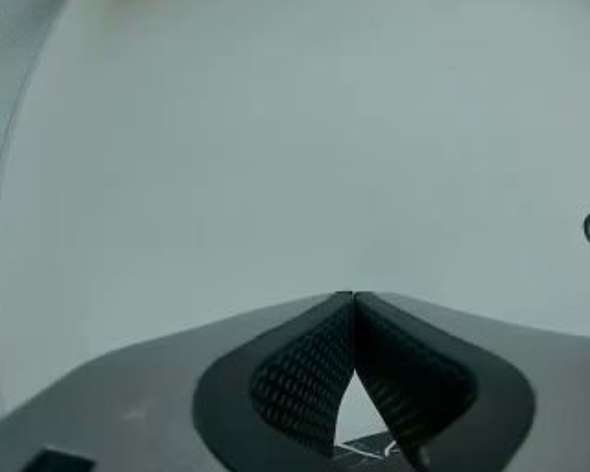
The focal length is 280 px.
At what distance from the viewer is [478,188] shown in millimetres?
699

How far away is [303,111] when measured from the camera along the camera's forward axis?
825 mm

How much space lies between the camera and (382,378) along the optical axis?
3.87 inches

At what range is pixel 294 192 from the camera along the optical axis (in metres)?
0.801

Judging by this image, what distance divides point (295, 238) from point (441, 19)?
100.6 centimetres

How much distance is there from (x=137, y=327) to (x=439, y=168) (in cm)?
100.7

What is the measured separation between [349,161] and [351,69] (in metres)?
0.346

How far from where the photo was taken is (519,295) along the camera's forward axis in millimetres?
645

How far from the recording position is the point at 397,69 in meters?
0.780

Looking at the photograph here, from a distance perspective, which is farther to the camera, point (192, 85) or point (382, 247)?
point (192, 85)

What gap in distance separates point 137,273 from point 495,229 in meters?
1.055

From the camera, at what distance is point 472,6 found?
2.434 ft

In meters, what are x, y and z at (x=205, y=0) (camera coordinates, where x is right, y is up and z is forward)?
(-0.461, 1.024, 0.968)

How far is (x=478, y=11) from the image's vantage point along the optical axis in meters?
0.736

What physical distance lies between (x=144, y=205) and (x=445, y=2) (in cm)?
138.9

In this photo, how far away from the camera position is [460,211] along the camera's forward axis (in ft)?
2.318

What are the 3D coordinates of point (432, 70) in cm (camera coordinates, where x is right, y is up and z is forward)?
(46.5, 55.0, 75.6)

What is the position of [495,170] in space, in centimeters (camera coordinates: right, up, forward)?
(60.1, 17.1, 69.2)

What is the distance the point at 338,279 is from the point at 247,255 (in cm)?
25.5
